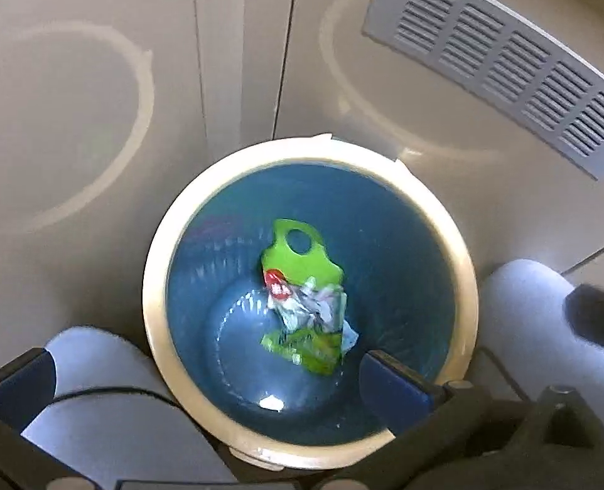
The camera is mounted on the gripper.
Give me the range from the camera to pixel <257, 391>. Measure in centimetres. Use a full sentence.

The z-distance from the camera to pixel <257, 391> is 59.1 centimetres.

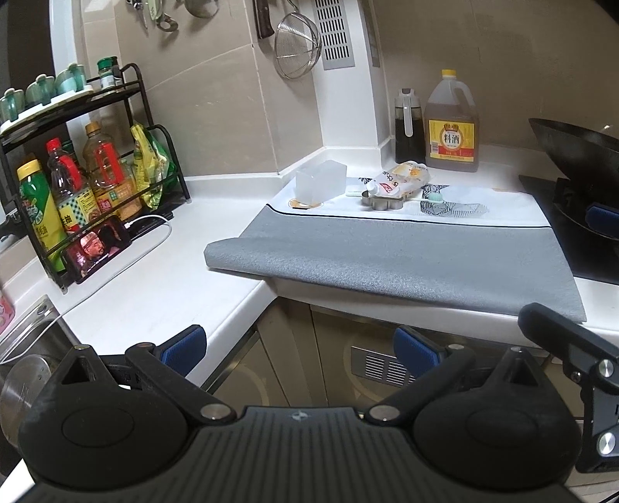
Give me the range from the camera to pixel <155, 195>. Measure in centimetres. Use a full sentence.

The z-distance from the camera to pixel <155, 195> is 63.0 centimetres.

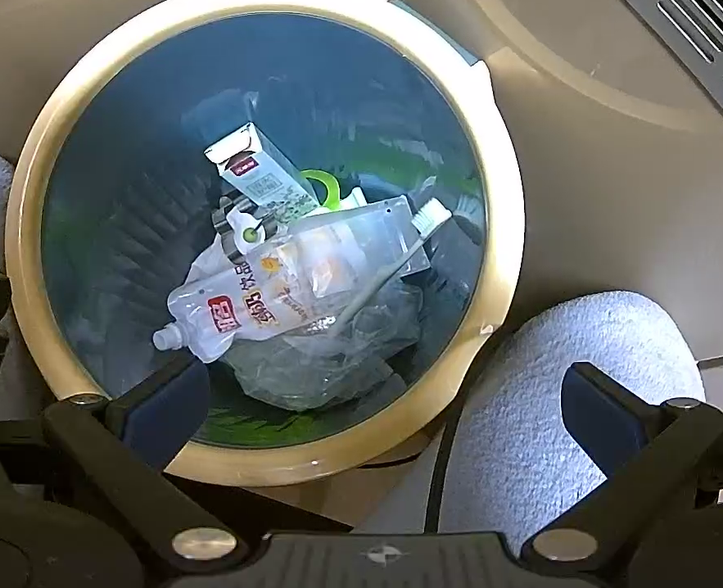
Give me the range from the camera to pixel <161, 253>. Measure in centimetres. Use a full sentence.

The z-distance from the camera to pixel <161, 253> is 53.5 centimetres.

